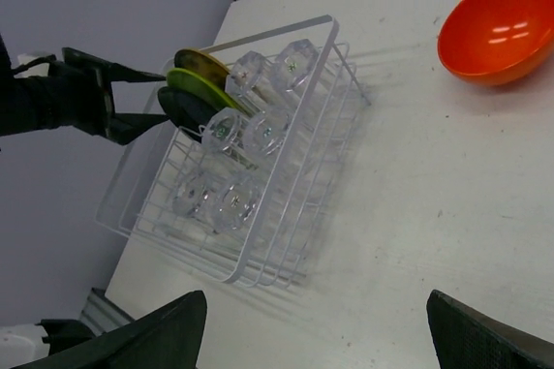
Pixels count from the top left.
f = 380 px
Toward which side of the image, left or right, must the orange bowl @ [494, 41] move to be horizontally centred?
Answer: left
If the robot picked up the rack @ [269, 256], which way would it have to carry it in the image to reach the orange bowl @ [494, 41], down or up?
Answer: up
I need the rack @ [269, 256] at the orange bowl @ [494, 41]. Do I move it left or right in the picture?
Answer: right
